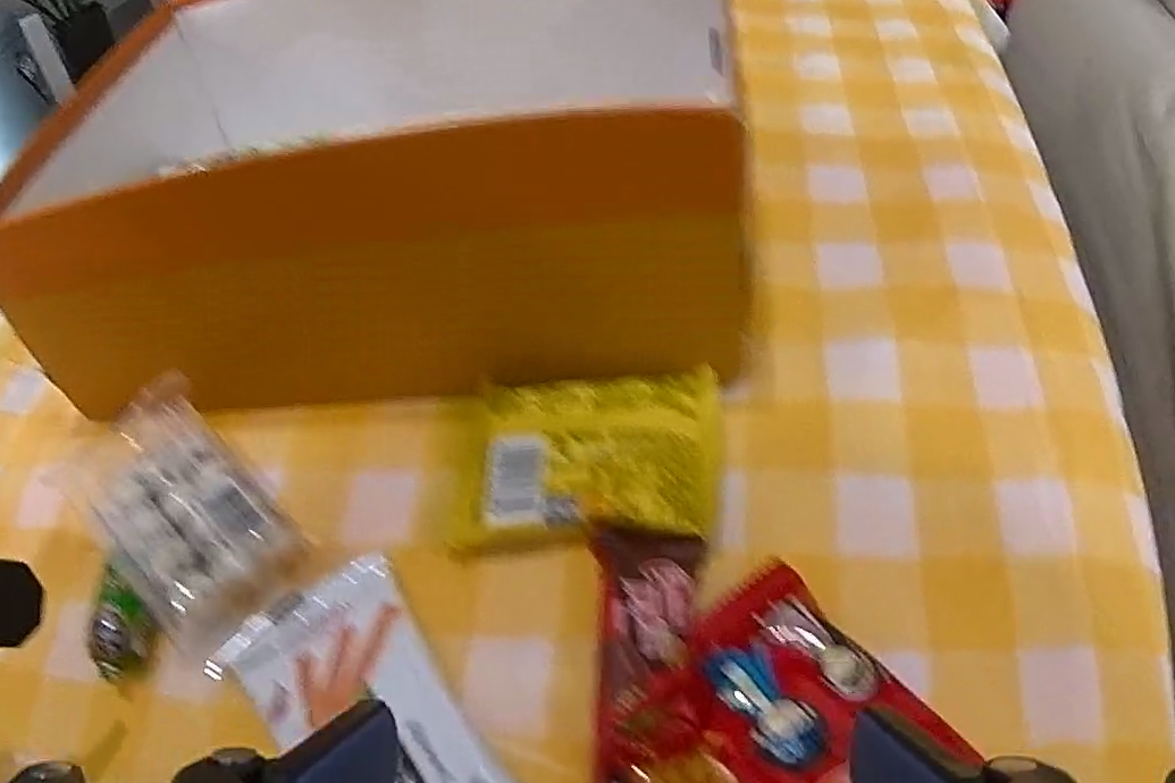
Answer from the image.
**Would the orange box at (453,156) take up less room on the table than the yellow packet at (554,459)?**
No.

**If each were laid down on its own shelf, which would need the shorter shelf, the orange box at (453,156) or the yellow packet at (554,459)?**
The yellow packet.

